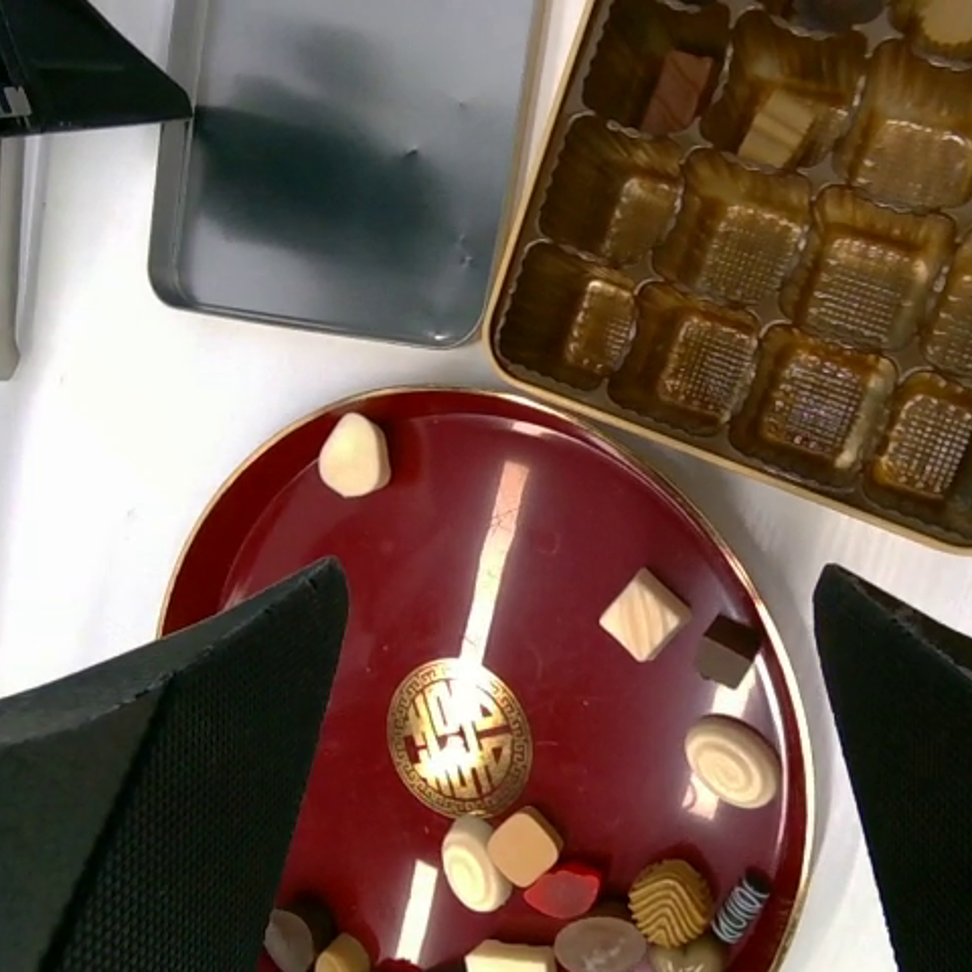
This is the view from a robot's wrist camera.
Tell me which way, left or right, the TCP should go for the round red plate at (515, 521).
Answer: left
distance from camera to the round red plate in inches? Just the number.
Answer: 12.9
